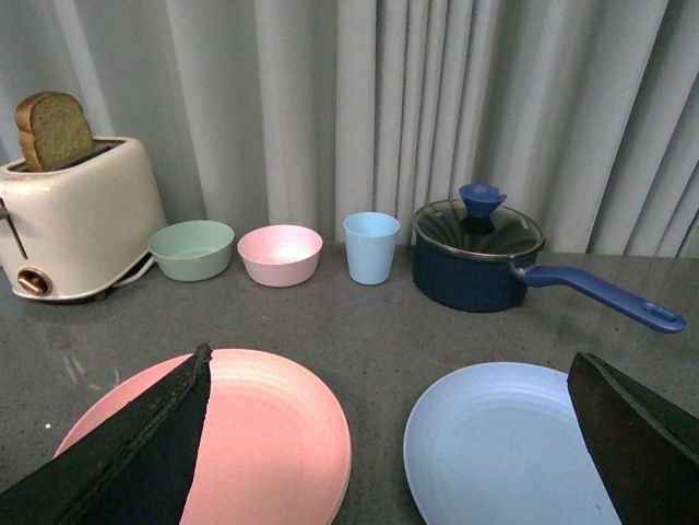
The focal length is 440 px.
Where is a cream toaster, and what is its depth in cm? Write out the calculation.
Location: (79, 223)
Edges: (63, 167), (98, 294)
Apparent size = √((98 − 63)² + (294 − 167)²) = 132 px
Real size ≈ 15.6 cm
Distance = focal length × real size ÷ apparent size = 440 × 15.6 ÷ 132 = 52.0 cm
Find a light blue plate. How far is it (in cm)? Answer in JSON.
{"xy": [496, 454], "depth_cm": 37.0}
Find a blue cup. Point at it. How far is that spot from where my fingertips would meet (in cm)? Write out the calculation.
Where the fingertips would meet: at (383, 365), depth ≈ 10.0 cm
Blue cup: at (363, 252), depth ≈ 56.9 cm
Ahead = object depth − fingertip depth = 56.9 − 10.0 = 46.9 cm
Right of the fingertips ≈ 0.9 cm
Down from the fingertips ≈ -4.3 cm
Total distance = √(ahead² + right² + down²) = √(46.9² + 0.9² + (-4.3)²) = 47.1 cm
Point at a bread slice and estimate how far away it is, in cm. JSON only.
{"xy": [49, 117], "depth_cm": 51.6}
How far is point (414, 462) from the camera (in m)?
0.346
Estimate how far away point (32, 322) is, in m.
0.515
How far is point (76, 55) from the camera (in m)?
0.574
